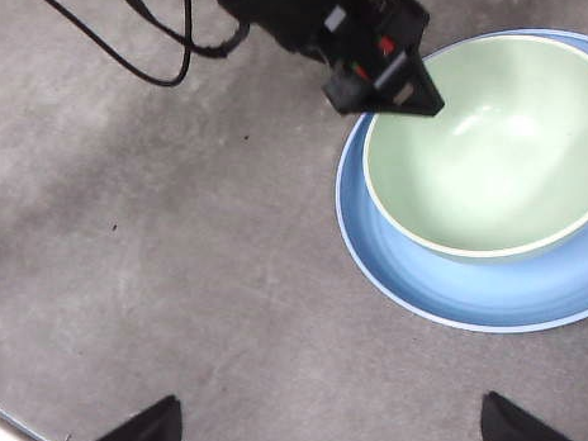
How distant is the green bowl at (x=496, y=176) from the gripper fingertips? Looks like 268 mm.
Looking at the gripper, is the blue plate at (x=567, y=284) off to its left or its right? That's right.
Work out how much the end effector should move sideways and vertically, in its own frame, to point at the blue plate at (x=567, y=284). The gripper should go 129 mm right and 46 mm down.
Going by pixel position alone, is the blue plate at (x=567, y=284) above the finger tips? Yes.
